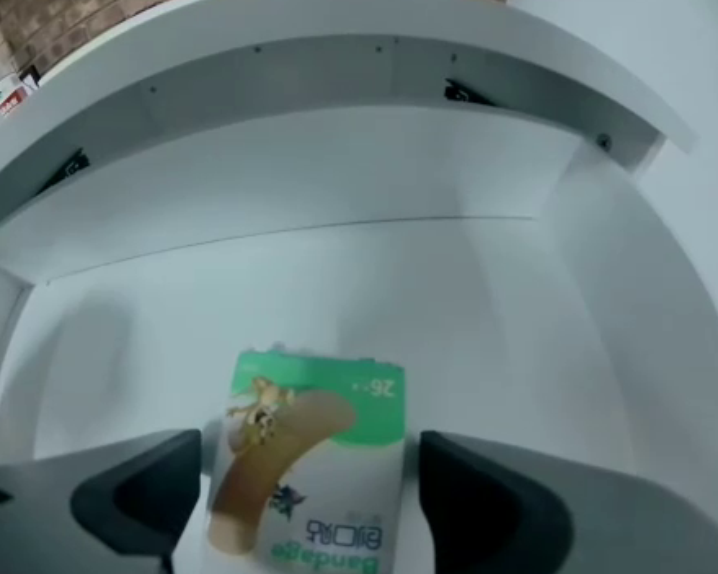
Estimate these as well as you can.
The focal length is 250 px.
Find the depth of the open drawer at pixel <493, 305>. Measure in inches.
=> It's roughly 5.7 in from the lens.
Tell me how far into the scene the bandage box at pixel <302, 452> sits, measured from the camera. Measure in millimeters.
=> Looks like 74 mm.
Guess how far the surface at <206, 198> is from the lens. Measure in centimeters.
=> 12.8 cm, roughly.
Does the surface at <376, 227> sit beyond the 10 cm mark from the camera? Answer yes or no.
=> Yes.
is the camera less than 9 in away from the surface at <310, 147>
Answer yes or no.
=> Yes.
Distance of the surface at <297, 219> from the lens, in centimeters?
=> That's 15.9 cm.
